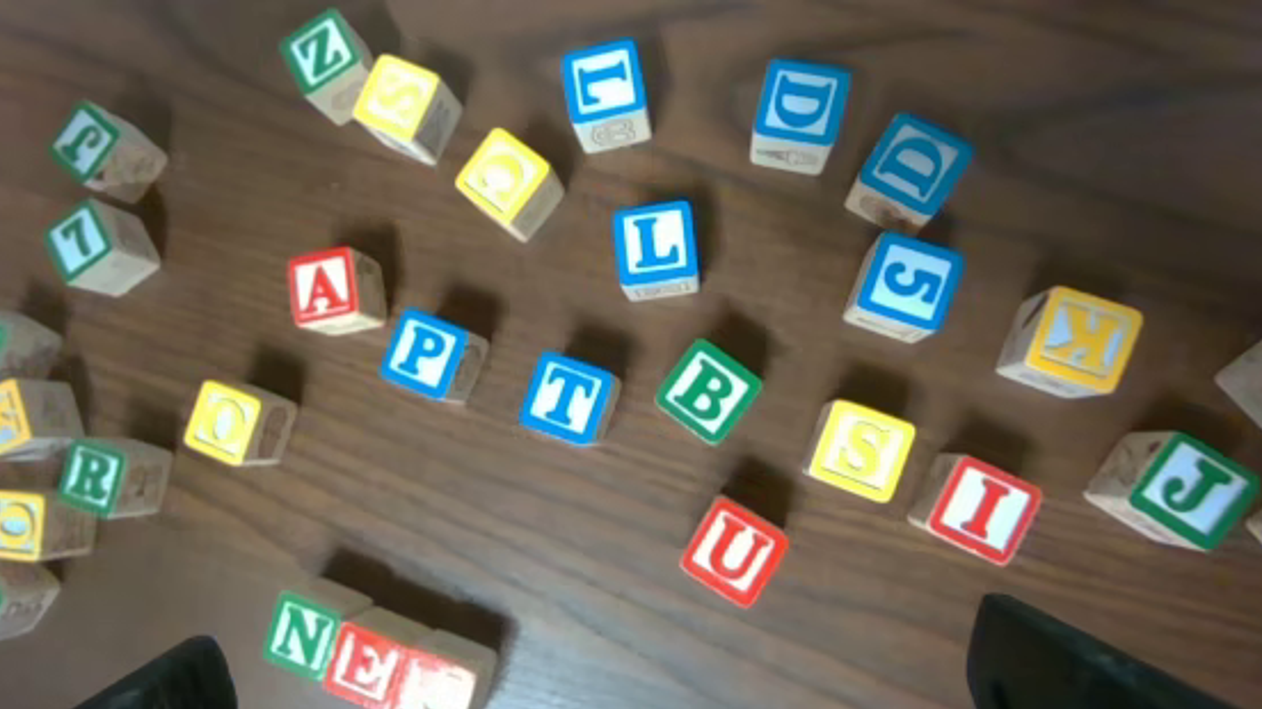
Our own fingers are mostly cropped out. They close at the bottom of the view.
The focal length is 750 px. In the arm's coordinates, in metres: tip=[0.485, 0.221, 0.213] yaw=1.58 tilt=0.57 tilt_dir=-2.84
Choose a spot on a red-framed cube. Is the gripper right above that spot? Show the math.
Red-framed cube: at (737, 545)
Where the gripper would land: (673, 551)
Offset right in the picture ≈ 0.025 m
Offset up in the picture ≈ 0.005 m
Picture right, in the arm's axes = (cos(yaw), sin(yaw)) = (cos(1.58), sin(1.58)) = (-0.009, 1.000)
Picture up, in the arm's axes = (-sin(yaw), cos(yaw)) = (-1.000, -0.009)
Move = offset right × picture right + offset up × picture up = 0.025 × (-0.009, 1.000) + 0.005 × (-1.000, -0.009) = (-0.005, 0.025) m
Target = tip + move = (0.485, 0.221) + (-0.005, 0.025) = (0.480, 0.246) m
Distance to move = √((-0.005)² + 0.025²) = 0.025 m
Lined up (within 0.02 m)? 0.025 ≥ 0.02, so no
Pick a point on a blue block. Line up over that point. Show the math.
Blue block: at (570, 392)
Where the gripper would land: (673, 551)
Offset right in the picture ≈ -0.037 m
Offset up in the picture ≈ 0.062 m
Picture right, in the arm's axes = (cos(yaw), sin(yaw)) = (cos(1.58), sin(1.58)) = (-0.009, 1.000)
Picture up, in the arm's axes = (-sin(yaw), cos(yaw)) = (-1.000, -0.009)
Move = offset right × picture right + offset up × picture up = -0.037 × (-0.009, 1.000) + 0.062 × (-1.000, -0.009) = (-0.062, -0.038) m
Target = tip + move = (0.485, 0.221) + (-0.062, -0.038) = (0.423, 0.183) m
Distance to move = √((-0.062)² + (-0.038)²) = 0.073 m
Lined up before the move (within 0.02 m)? 0.073 ≥ 0.02, so no
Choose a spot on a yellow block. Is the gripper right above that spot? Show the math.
Yellow block: at (860, 456)
Where the gripper would land: (673, 551)
Offset right in the picture ≈ 0.069 m
Offset up in the picture ≈ 0.037 m
Picture right, in the arm's axes = (cos(yaw), sin(yaw)) = (cos(1.58), sin(1.58)) = (-0.009, 1.000)
Picture up, in the arm's axes = (-sin(yaw), cos(yaw)) = (-1.000, -0.009)
Move = offset right × picture right + offset up × picture up = 0.069 × (-0.009, 1.000) + 0.037 × (-1.000, -0.009) = (-0.038, 0.069) m
Target = tip + move = (0.485, 0.221) + (-0.038, 0.069) = (0.447, 0.290) m
Distance to move = √((-0.038)² + 0.069²) = 0.079 m
Lined up (within 0.02 m)? 0.079 ≥ 0.02, so no
